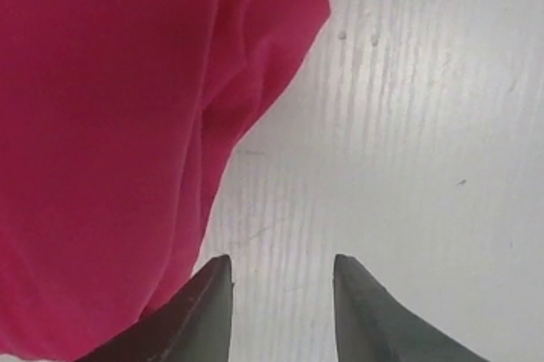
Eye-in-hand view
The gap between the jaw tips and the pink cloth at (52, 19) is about 3.6 inches.
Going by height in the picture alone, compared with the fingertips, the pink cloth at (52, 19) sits higher.
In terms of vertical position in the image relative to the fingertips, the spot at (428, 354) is further down.
